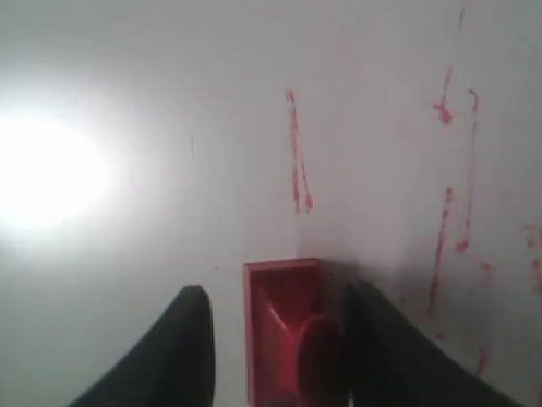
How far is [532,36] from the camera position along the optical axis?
4.52 inches

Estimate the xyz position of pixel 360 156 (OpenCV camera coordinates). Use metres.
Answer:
(0.023, -0.012, 0.139)

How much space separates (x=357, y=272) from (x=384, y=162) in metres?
0.030

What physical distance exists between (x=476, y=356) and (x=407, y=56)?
0.234 ft

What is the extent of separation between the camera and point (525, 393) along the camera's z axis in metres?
0.117

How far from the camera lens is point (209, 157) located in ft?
0.574

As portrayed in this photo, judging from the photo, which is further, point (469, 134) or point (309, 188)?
point (309, 188)

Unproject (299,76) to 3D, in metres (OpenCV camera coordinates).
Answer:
(0.008, -0.036, 0.151)

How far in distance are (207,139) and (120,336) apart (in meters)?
0.089

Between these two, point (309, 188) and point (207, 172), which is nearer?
point (309, 188)

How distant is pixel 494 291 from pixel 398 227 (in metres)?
0.026

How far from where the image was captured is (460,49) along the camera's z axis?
0.123 m

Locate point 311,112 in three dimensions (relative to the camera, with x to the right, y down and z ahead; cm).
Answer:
(1.1, -2.5, 14.9)

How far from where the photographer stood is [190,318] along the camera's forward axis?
0.098m

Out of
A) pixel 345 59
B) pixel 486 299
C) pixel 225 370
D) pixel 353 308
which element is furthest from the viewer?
pixel 225 370

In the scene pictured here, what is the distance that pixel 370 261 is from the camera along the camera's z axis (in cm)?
13.8

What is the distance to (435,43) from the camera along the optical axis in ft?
0.414

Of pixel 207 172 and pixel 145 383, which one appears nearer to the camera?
pixel 145 383

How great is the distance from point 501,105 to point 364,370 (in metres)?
0.066

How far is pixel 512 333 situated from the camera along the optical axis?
118mm

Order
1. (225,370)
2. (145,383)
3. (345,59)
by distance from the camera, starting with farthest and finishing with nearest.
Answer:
(225,370)
(345,59)
(145,383)

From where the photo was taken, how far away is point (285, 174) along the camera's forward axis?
0.155 meters

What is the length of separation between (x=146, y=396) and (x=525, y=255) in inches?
3.27
